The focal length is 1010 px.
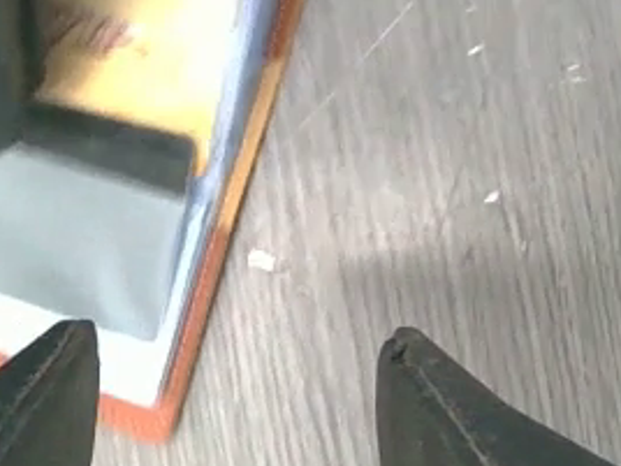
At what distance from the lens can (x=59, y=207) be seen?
0.813 feet

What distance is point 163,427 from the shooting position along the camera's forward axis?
0.250m

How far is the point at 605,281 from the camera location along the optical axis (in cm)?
23.1

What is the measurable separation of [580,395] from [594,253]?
0.032m

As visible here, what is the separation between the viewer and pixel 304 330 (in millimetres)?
247

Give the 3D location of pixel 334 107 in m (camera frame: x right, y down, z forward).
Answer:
(0.006, -0.030, 0.244)

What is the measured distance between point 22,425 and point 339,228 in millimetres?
151

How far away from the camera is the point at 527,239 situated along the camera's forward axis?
234mm

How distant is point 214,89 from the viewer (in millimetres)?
228

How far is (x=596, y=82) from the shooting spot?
23.0 cm

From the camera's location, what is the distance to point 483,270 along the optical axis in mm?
237

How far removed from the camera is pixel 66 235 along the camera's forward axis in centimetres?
24.8

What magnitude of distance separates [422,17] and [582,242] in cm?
6.4

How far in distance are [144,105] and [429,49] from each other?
0.224 ft

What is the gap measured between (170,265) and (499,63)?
9.1 centimetres

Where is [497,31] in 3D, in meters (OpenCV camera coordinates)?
(0.043, -0.047, 0.235)

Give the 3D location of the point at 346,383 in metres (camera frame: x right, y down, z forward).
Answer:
(0.008, 0.037, 0.245)

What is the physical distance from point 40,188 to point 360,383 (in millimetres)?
93
